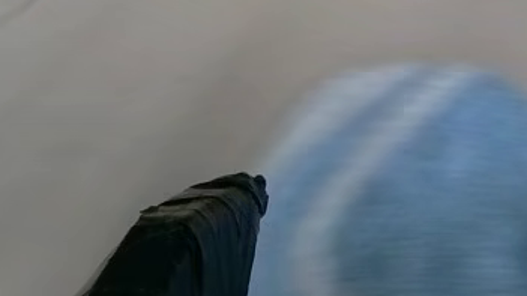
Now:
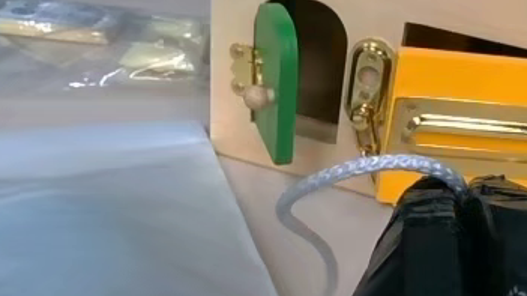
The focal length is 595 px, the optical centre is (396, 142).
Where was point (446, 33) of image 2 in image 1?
out of view
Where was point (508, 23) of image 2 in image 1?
out of view
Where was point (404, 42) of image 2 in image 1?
out of view
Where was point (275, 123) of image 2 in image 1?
out of view
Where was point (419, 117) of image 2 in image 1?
out of view
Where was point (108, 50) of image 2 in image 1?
out of view
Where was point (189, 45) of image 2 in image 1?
out of view
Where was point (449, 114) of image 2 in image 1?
out of view
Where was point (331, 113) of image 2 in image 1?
out of view
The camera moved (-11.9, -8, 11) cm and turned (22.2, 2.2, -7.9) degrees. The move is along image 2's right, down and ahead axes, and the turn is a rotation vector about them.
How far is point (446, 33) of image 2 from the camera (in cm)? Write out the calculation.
Same point in image 1: out of view, so can't triangulate
Estimated depth ≈ 26.9 cm
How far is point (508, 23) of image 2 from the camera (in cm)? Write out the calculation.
Same point in image 1: out of view, so can't triangulate
Estimated depth ≈ 26.1 cm
